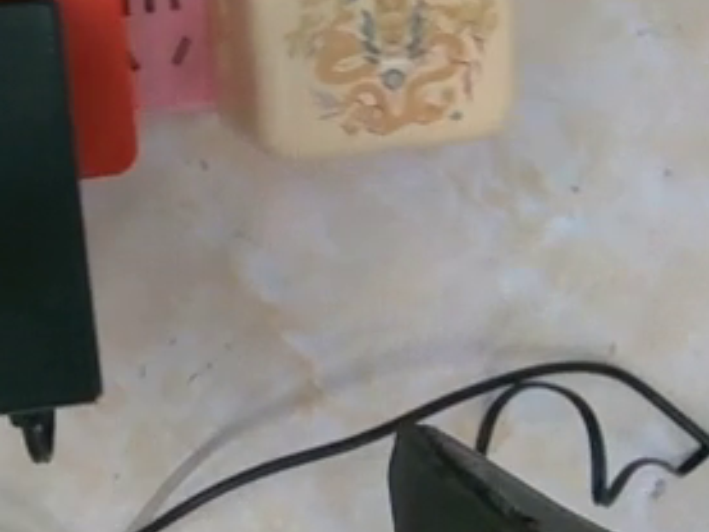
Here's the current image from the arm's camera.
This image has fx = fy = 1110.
### Who's farther from the camera here, the spot at (236, 106) or the spot at (21, 443)? Return JSON.
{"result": "spot at (21, 443)"}

### Who's farther from the camera here, the spot at (426, 471) or the spot at (610, 236)? Return JSON.
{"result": "spot at (610, 236)"}

### Who's farther from the camera here, the spot at (267, 26) or the spot at (195, 157)? Return JSON.
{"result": "spot at (195, 157)"}

